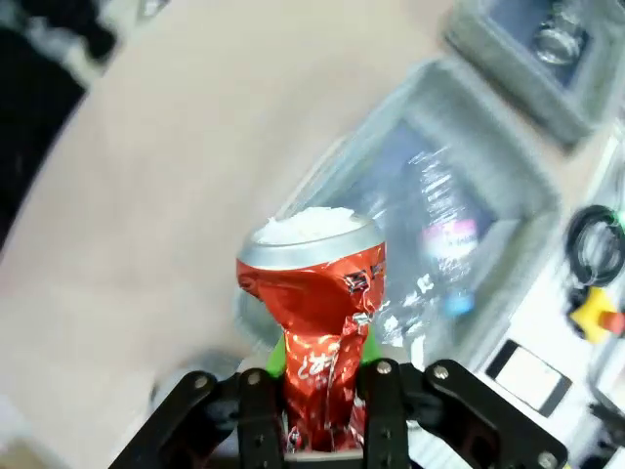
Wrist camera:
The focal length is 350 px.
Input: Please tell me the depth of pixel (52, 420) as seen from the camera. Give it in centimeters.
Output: around 37.8 cm
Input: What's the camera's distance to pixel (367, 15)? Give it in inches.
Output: around 14.7 in
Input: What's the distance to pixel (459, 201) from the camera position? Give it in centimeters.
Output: around 38.1 cm
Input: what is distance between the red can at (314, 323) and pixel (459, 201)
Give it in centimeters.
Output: around 32.8 cm
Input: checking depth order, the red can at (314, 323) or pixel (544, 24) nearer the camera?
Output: the red can at (314, 323)
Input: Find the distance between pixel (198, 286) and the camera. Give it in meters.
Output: around 0.381 m
